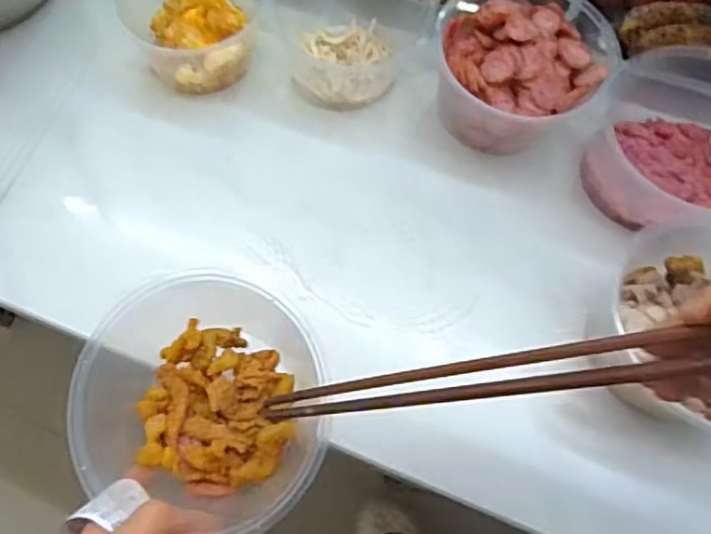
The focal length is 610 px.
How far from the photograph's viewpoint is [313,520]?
1.215m

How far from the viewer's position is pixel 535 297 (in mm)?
623

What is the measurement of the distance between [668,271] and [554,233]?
100mm

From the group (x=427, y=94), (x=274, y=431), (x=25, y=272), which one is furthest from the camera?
(x=427, y=94)

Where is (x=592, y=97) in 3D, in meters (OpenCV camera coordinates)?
(0.218, -0.162, 0.598)

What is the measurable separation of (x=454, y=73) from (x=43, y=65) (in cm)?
45.7

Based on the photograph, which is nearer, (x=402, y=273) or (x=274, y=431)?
(x=274, y=431)

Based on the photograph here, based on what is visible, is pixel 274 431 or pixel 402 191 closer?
pixel 274 431

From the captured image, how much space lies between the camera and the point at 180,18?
0.632 metres

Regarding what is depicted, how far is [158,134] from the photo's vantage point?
25.34 inches

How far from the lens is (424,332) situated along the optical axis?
23.87 inches

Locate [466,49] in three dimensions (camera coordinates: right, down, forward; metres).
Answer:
(0.112, -0.224, 0.628)

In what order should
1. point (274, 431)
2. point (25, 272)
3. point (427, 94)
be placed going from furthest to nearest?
point (427, 94) → point (25, 272) → point (274, 431)

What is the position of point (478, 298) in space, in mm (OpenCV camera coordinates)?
(112, 25, 619)

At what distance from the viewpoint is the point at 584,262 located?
0.634 metres

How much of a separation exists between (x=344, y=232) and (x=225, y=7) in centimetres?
28.5

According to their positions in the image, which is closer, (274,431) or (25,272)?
(274,431)

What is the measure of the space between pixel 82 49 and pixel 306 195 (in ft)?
1.030

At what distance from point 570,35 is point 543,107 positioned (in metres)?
0.082

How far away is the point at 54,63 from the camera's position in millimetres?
640

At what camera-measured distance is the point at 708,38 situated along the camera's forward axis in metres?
0.675

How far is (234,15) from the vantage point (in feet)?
2.124

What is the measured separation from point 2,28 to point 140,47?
0.179m
